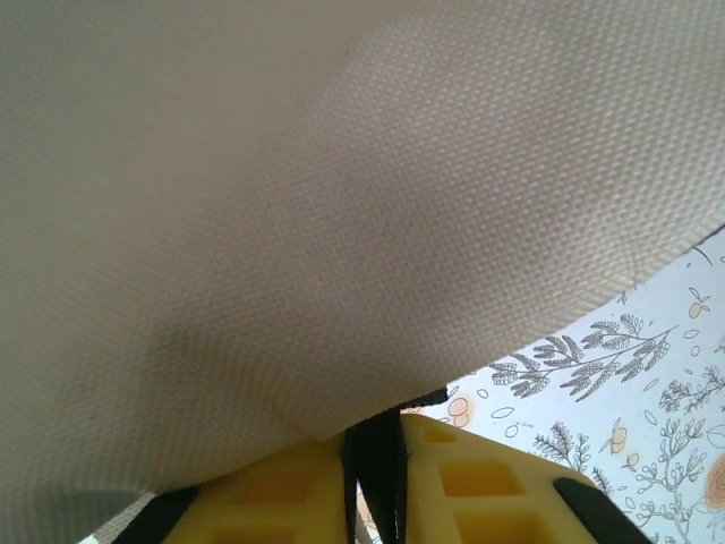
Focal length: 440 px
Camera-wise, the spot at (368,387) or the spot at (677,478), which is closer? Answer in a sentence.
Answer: From the camera's viewpoint, the closer of the spot at (368,387) and the spot at (677,478) is the spot at (368,387).
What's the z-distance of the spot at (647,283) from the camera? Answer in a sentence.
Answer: The distance between the lens and the spot at (647,283) is 8.0 inches.
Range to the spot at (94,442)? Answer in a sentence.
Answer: The range from the camera to the spot at (94,442) is 2.2 inches.
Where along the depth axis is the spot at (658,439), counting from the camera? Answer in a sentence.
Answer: By my estimate, the spot at (658,439) is 8.9 inches from the camera.
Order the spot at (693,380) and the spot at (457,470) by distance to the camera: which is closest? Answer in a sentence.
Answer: Between the spot at (693,380) and the spot at (457,470), the lens is nearest to the spot at (457,470).
